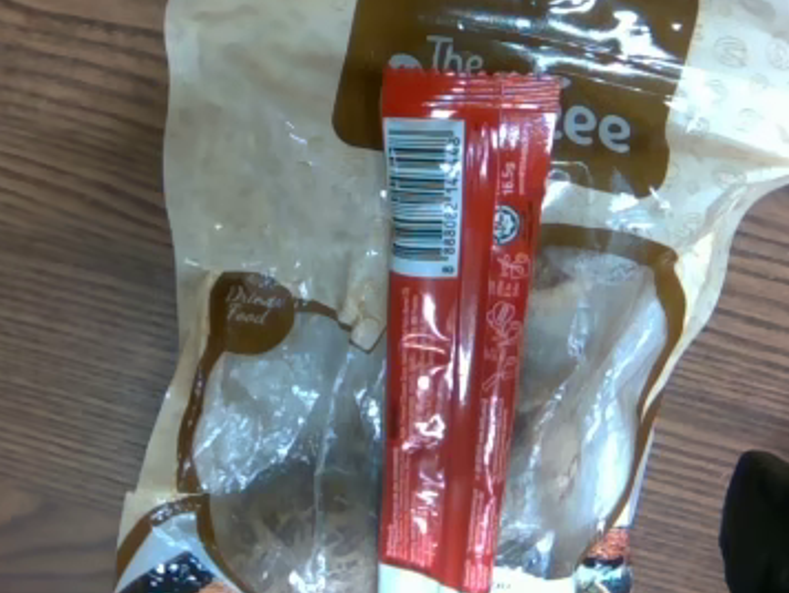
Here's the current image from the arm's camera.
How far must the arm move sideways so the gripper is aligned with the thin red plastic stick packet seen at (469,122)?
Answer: Right by 2.7 cm.
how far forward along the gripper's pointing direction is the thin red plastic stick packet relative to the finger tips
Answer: About 6.3 cm.
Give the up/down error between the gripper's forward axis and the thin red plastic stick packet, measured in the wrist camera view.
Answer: Up by 3.1 cm.
